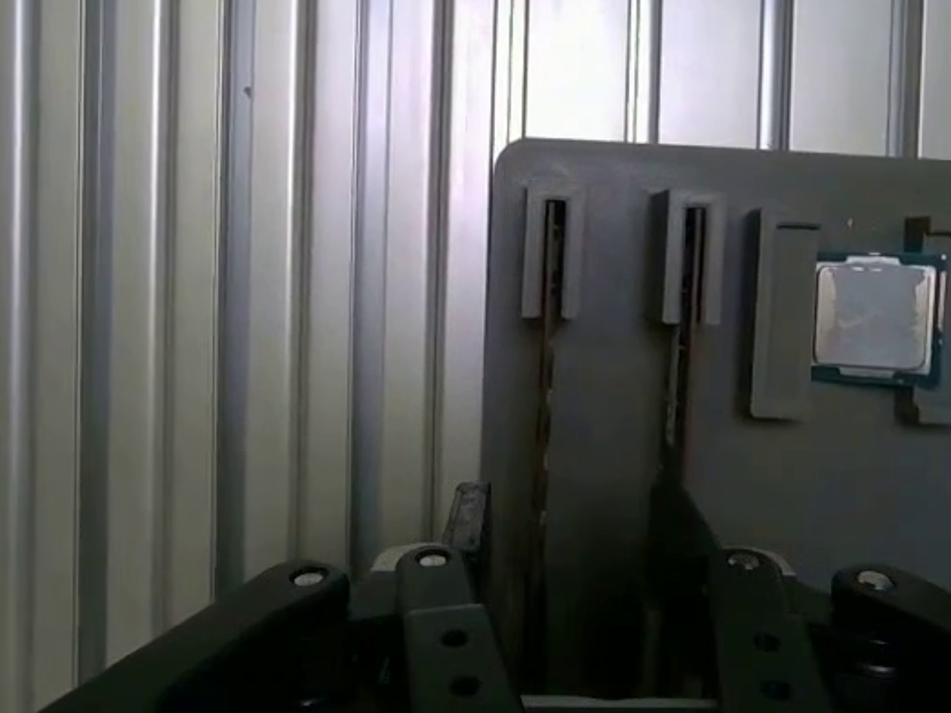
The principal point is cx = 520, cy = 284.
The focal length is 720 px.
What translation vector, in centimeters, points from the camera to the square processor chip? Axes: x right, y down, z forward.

(9.9, 0.4, 19.8)

